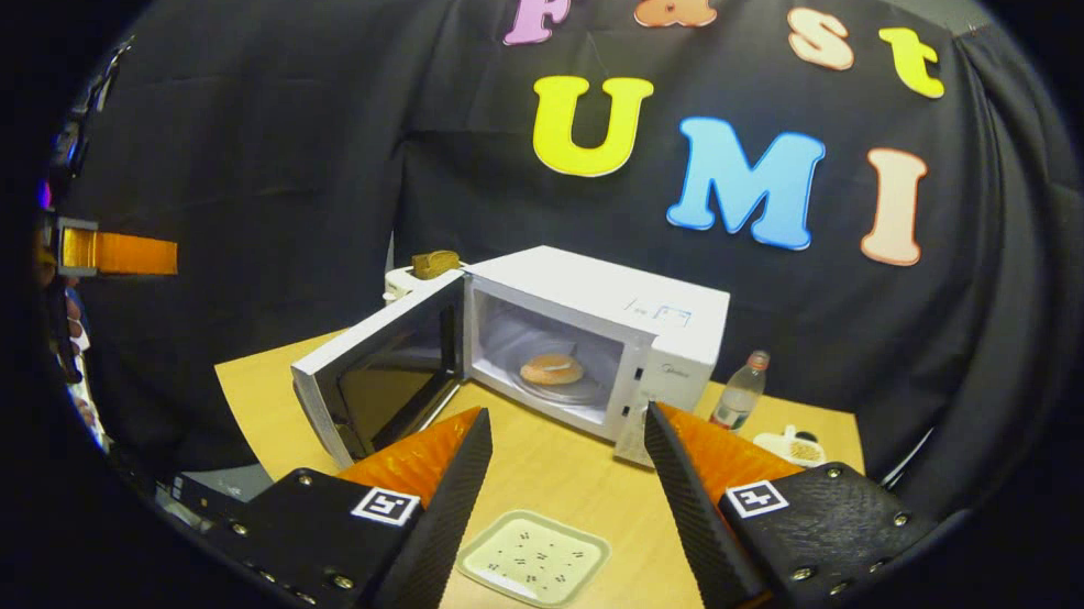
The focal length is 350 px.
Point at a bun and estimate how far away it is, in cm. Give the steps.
Pixel: (552, 368)
Endpoints: (520, 369), (582, 369)
Size in the image = 582 - 520 = 62 px
Actual size ≈ 10.3 cm
Depth = focal length * actual size / size in the image = 350 * 10.3 / 62 = 58.1 cm
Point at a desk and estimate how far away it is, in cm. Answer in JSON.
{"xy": [560, 466], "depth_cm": 44.0}
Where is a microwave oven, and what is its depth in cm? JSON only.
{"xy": [615, 329], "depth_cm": 44.0}
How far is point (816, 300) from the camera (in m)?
0.646
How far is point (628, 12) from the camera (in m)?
0.752
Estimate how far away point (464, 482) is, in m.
0.095
